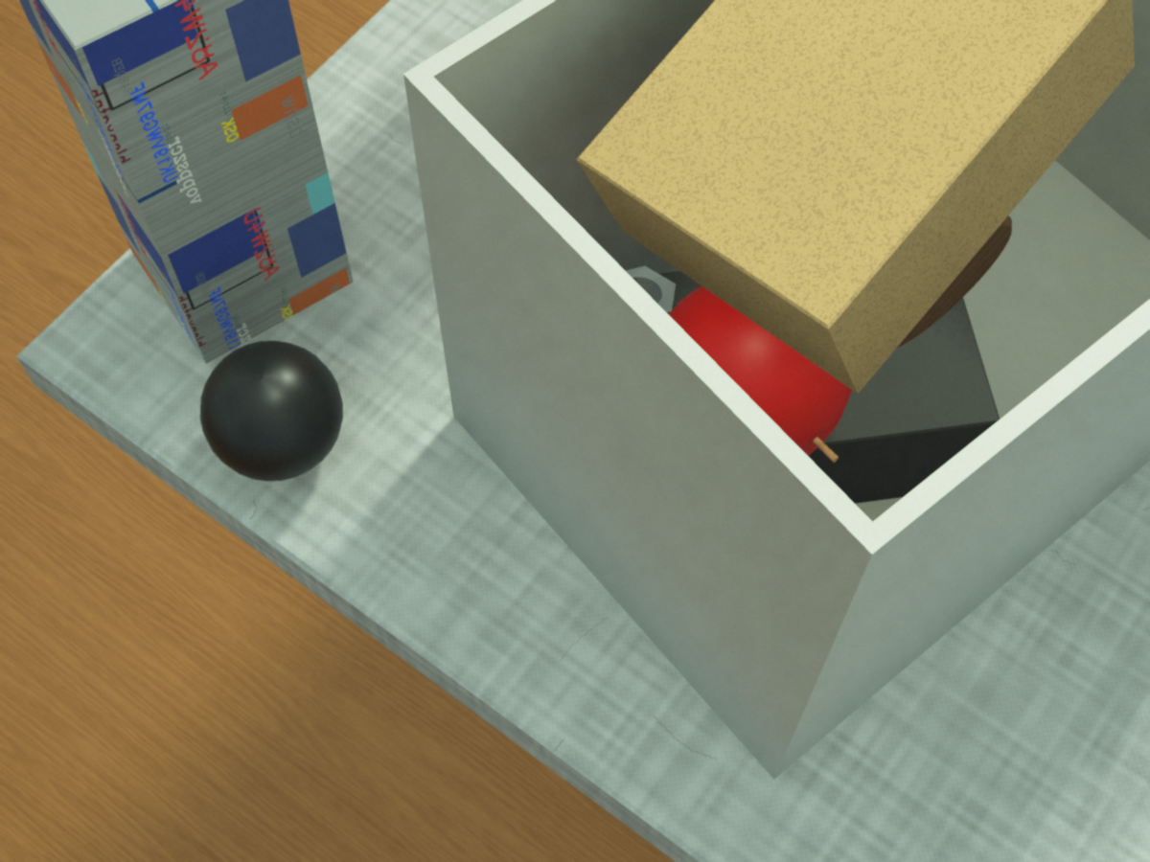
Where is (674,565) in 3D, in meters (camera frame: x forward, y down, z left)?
(0.539, 0.046, -0.034)

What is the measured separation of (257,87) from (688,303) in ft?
0.568

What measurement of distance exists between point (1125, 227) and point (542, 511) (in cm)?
29.6

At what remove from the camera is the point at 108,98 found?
1.716ft

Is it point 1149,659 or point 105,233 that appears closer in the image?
point 1149,659

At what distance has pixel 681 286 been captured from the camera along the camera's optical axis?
621mm

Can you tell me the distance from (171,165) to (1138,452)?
1.248 ft

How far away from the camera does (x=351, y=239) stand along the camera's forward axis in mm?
707

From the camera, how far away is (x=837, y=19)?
0.471 m

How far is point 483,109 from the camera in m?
0.501

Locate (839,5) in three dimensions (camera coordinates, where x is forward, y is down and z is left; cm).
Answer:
(47.2, -12.8, -7.9)

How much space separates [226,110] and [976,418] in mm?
298

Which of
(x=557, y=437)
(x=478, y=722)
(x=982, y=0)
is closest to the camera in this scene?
(x=982, y=0)

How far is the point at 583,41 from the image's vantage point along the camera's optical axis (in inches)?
20.09

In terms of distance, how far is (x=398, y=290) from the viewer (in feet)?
2.279

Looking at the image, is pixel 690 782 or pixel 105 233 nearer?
pixel 690 782

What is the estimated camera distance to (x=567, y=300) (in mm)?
470

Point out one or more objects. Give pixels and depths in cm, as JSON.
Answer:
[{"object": "ball", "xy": [271, 411], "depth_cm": 60.7}]
